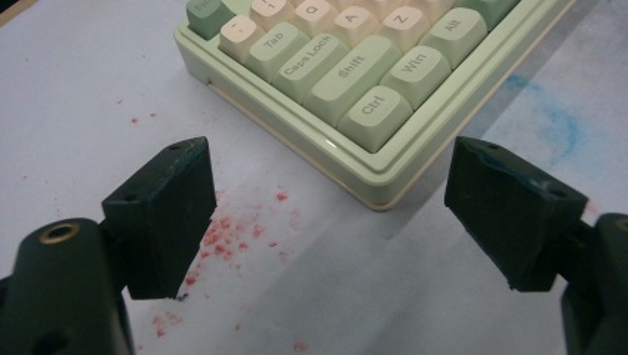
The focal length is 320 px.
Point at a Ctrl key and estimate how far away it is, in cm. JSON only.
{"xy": [379, 113], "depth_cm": 11.1}
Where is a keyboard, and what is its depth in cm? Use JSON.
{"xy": [363, 77], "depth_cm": 12.0}
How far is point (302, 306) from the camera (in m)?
0.116
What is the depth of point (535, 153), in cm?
12.1
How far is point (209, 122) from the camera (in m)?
0.171
